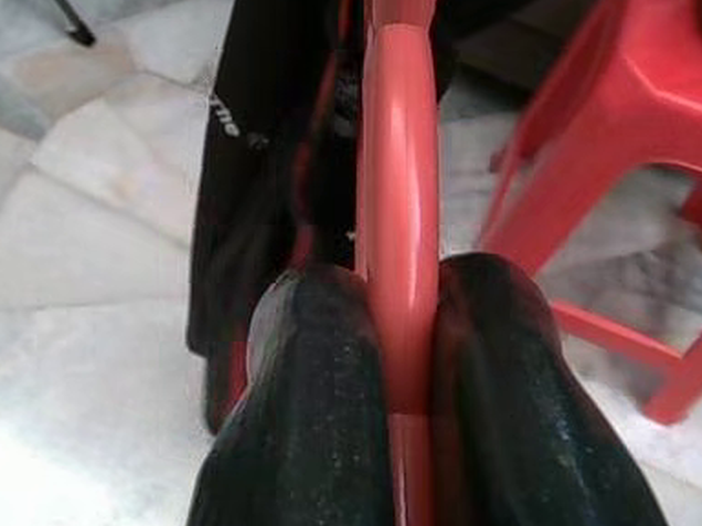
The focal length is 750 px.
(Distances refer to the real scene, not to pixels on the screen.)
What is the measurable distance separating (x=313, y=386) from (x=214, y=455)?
0.035 ft

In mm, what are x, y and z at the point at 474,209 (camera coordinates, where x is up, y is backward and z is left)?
(77, -1052, -176)

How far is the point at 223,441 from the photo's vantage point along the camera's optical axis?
66 mm

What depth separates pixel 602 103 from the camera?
0.669 m

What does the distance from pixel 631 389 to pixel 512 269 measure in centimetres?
89.0

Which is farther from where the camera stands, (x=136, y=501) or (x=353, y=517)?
(x=136, y=501)

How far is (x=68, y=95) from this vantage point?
1030mm

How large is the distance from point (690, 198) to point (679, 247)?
82 mm

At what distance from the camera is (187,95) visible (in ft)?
3.487

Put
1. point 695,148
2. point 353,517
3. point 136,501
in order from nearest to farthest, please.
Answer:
point 353,517 < point 695,148 < point 136,501

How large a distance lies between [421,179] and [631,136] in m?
0.625

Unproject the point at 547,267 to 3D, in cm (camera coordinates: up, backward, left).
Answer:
(-0.7, -105.6, -28.1)

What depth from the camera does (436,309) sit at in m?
0.088

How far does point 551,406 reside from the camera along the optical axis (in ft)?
0.213

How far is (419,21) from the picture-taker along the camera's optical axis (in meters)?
0.111

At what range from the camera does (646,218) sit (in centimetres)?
112.4

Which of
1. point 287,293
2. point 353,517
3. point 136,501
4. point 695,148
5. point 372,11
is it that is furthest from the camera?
point 136,501

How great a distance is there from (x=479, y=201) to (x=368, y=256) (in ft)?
3.233

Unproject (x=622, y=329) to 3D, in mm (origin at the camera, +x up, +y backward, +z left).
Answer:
(-77, -846, -311)

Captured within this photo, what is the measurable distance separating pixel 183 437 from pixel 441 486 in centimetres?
79.4

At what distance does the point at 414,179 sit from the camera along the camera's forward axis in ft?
0.317

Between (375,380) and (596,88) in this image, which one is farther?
(596,88)
